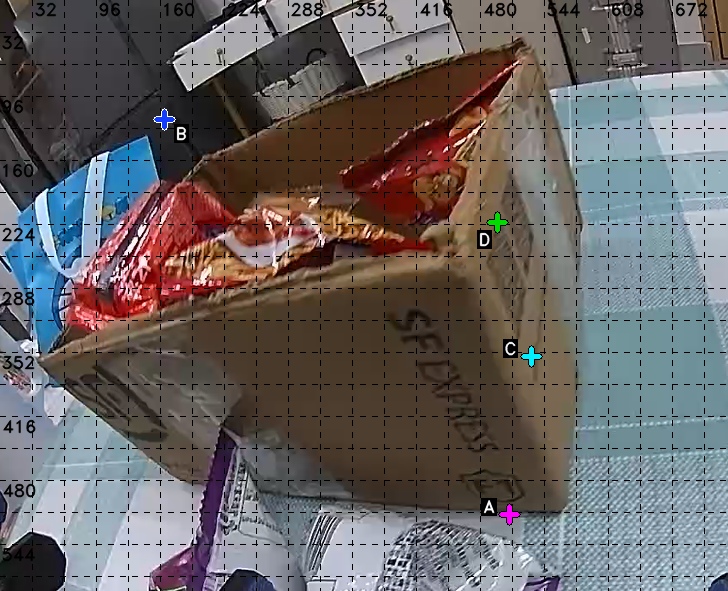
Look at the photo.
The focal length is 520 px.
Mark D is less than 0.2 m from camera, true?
yep

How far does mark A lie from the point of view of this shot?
0.15 m

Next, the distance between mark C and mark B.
2.15 m

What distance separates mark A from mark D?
0.09 m

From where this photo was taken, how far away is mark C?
0.12 m

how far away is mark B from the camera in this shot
1.93 m

